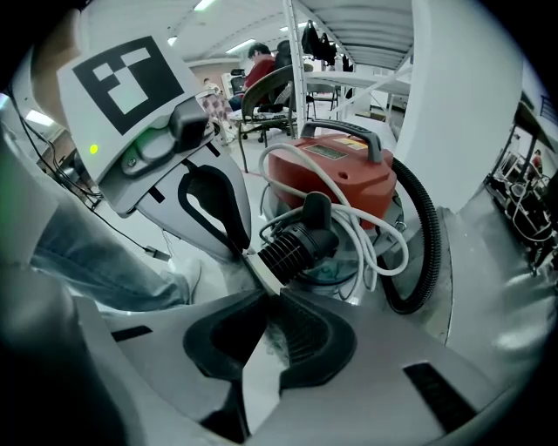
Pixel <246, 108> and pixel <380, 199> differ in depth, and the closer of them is pixel <380, 199>.
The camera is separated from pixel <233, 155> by 119 cm.
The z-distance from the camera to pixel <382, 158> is 16 cm.
